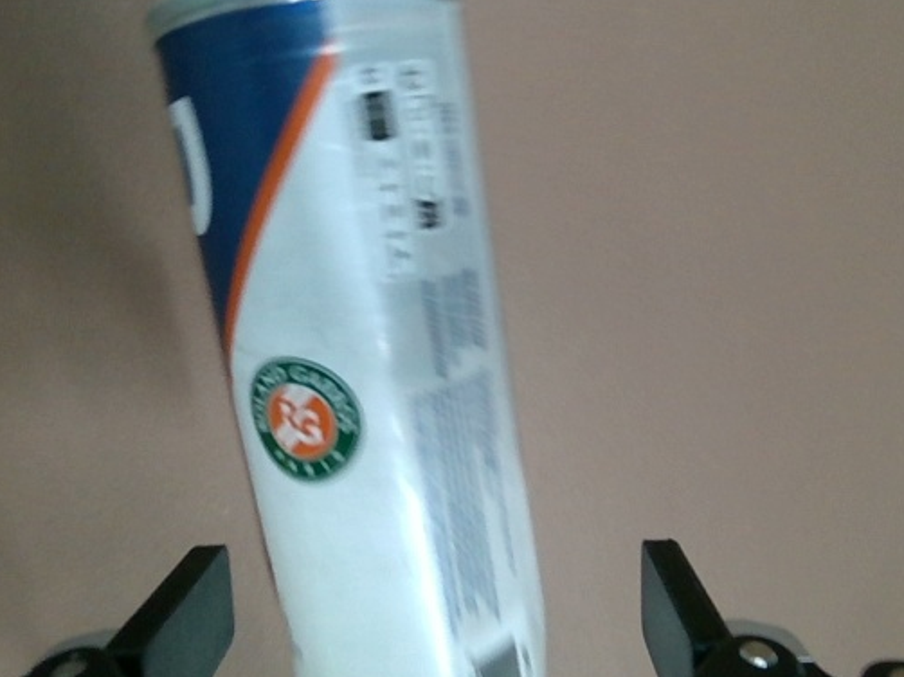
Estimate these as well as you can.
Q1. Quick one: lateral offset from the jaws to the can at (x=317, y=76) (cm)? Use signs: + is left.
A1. 2.2

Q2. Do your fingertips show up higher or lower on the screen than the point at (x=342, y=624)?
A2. higher

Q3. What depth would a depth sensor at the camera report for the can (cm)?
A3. 13.6

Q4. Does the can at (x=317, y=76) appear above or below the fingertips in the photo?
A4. above

